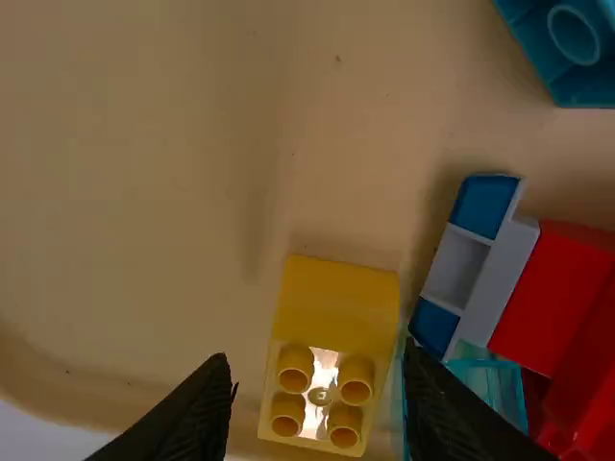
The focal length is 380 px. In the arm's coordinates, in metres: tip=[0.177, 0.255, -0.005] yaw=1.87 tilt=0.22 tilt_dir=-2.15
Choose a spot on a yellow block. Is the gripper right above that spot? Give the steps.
Yellow block: pixel (338, 303)
Going straight down, the gripper lands at: (319, 361)
Gap right in the image ≈ 0.003 m
Gap up in the image ≈ 0.015 m
Image right, in the arm's axes = (cos(yaw), sin(yaw)) = (cos(1.87), sin(1.87)) = (-0.295, 0.956)
Image up, in the arm's axes = (-sin(yaw), cos(yaw)) = (-0.956, -0.295)
Move = gap right · image right + gap up · image up = 0.003 · (-0.295, 0.956) + 0.015 · (-0.956, -0.295) = (-0.015, -0.002) m
New position = tip + move = (0.177, 0.255) + (-0.015, -0.002) = (0.162, 0.253) m
Distance to move = √((-0.015)² + (-0.002)²) = 0.015 m
Lined up (within 0.02 m)? 0.015 < 0.02, so yes
